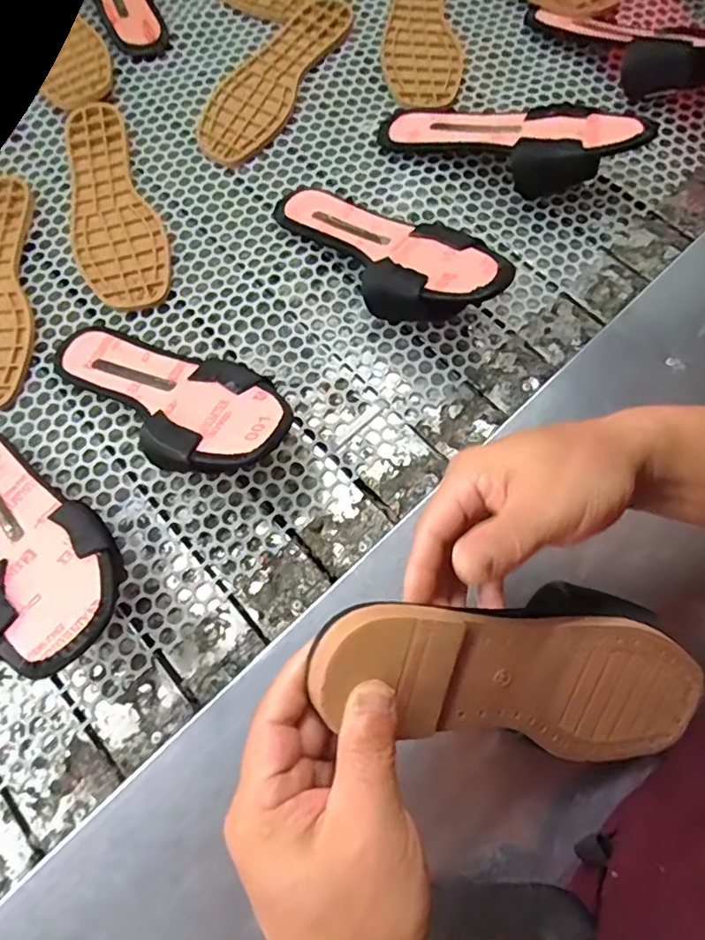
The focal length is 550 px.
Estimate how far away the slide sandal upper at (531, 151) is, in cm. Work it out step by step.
Edge pixels: (379, 142), (656, 132)
Real size ≈ 27.2 cm
Size in the image = √((656 - 379)² + (142 - 132)²) = 277 px
Distance = focal length · real size / size in the image = 550 · 27.2 / 277 = 54.0 cm
